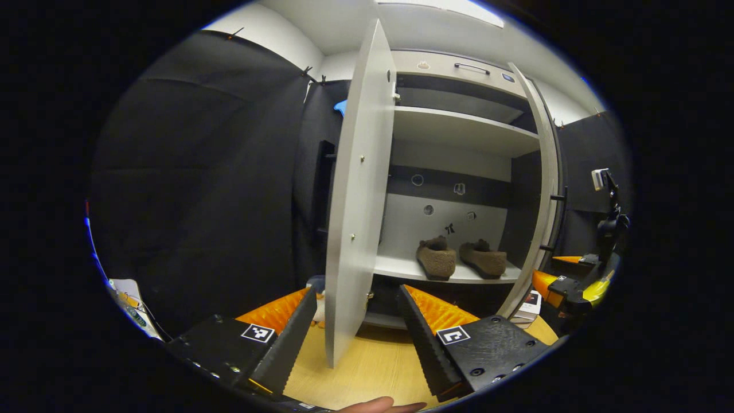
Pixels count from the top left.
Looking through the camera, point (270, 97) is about 27 inches away.
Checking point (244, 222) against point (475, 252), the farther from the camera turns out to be point (244, 222).
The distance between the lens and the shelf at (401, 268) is 19 inches.
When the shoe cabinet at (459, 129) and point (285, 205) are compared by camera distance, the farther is point (285, 205).
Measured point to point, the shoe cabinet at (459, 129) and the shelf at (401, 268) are 19 inches apart.
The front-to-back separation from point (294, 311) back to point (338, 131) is 32 inches.
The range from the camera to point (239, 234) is 27 inches.
